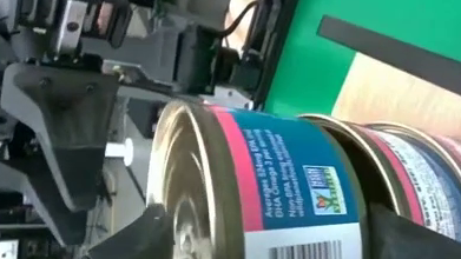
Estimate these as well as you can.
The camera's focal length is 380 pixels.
> If the gold-topped pink-label can at (263, 226) is pushed straight away from the blue-label can at (452, 196), which way does the gold-topped pink-label can at (263, 226) slide in the image, left or right?
(A) right
(B) left
B
> Is a small leftward camera yaw a good way to centre the blue-label can at (452, 196)?
(A) yes
(B) no
B
